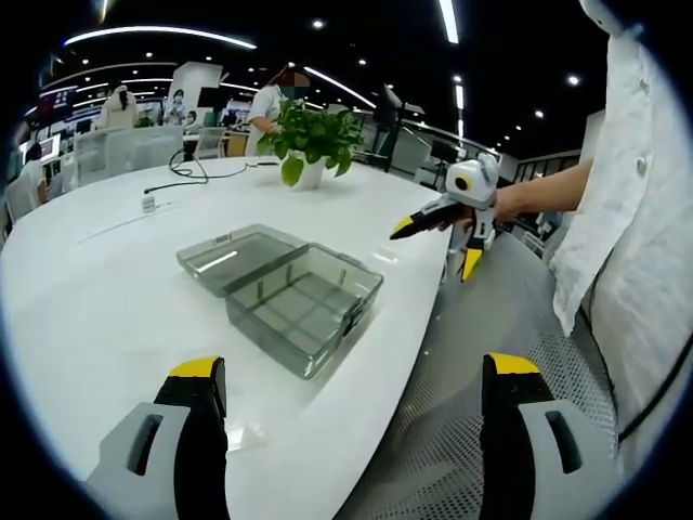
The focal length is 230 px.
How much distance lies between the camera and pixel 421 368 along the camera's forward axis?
244 mm

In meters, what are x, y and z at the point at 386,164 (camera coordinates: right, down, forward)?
(0.340, -0.934, 2.104)

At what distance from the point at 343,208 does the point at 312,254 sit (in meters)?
0.36

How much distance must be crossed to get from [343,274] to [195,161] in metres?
1.06

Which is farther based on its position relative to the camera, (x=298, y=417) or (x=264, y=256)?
(x=264, y=256)

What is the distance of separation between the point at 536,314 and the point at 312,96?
6.28 meters

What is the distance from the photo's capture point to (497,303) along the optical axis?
23.4 cm

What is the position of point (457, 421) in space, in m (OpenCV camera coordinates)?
(0.090, 0.139, 0.142)

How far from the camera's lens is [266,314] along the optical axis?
9.69 inches

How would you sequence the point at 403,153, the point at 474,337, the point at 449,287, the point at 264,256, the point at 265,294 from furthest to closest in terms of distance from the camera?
1. the point at 403,153
2. the point at 449,287
3. the point at 264,256
4. the point at 265,294
5. the point at 474,337

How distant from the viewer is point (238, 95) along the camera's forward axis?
3871 millimetres

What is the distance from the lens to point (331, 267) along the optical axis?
32.3 cm

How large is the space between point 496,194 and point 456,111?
547.2 centimetres

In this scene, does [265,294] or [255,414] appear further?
[265,294]

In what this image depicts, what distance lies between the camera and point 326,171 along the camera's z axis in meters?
1.16

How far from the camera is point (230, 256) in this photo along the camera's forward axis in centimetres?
28.4

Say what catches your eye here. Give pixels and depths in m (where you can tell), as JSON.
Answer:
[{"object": "clear plastic box", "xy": [291, 303]}, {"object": "potted plant", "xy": [309, 135], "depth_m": 0.630}]

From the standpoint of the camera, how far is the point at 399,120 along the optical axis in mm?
1924
